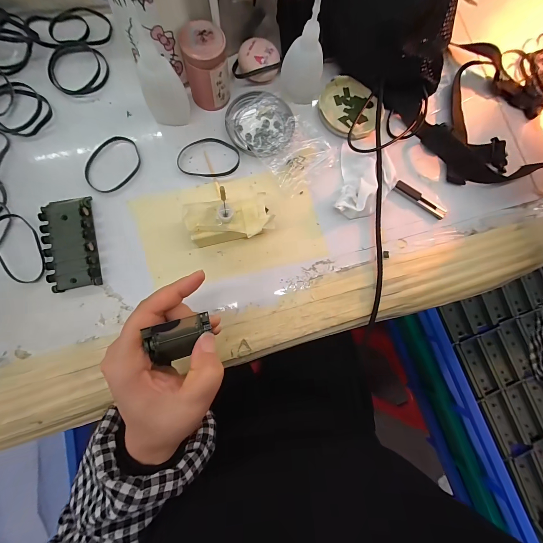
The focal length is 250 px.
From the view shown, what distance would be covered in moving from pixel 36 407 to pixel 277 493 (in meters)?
0.32

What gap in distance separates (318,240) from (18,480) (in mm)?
703

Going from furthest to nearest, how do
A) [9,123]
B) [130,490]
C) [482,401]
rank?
[482,401] → [9,123] → [130,490]

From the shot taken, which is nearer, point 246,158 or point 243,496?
point 246,158

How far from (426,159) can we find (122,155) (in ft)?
1.19

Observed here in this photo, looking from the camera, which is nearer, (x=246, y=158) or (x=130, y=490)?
(x=130, y=490)

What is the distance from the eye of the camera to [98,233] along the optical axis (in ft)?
0.90

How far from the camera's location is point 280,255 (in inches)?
11.28

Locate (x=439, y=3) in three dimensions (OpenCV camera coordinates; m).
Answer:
(0.172, -0.275, 0.261)

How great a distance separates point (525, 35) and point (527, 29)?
0.01 m

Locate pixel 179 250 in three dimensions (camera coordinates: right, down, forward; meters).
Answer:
(-0.100, -0.022, 0.276)

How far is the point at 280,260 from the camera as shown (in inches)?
11.24

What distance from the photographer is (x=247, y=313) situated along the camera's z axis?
274mm

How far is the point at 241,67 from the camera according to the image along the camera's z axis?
1.000ft

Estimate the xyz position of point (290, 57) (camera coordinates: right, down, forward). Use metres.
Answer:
(0.021, -0.226, 0.269)

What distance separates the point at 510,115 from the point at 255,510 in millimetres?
630

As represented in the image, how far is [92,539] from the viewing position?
0.20 m

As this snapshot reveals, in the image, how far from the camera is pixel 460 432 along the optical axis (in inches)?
17.10

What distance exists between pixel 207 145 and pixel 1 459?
2.240 ft

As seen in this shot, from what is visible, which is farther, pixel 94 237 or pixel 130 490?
pixel 94 237

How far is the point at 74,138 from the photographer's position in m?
0.28

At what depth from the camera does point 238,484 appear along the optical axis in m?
0.35

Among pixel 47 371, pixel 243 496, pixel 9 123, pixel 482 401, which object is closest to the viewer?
pixel 47 371
